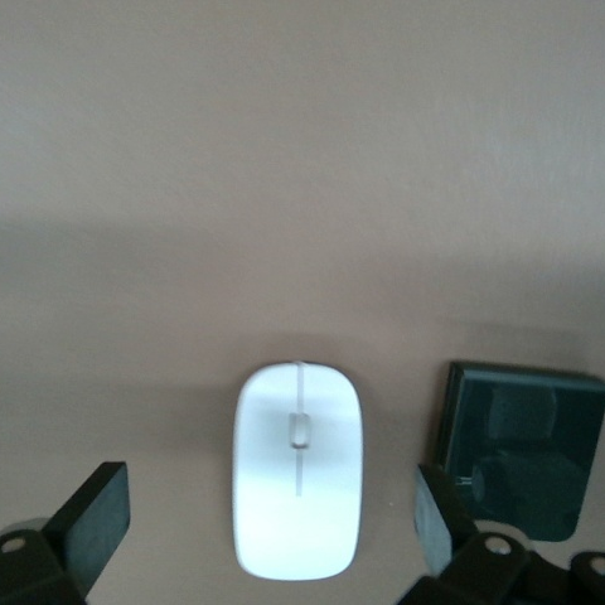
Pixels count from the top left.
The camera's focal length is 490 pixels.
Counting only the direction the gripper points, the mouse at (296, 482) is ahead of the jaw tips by 0.04 m.
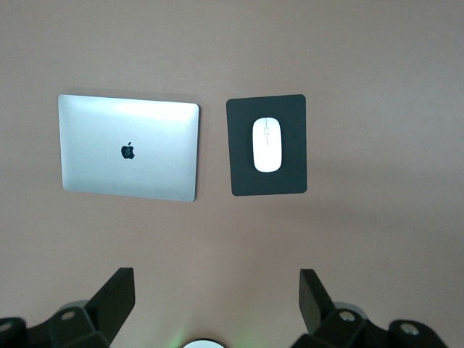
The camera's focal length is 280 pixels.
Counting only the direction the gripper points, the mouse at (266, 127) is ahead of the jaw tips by 0.42 m.
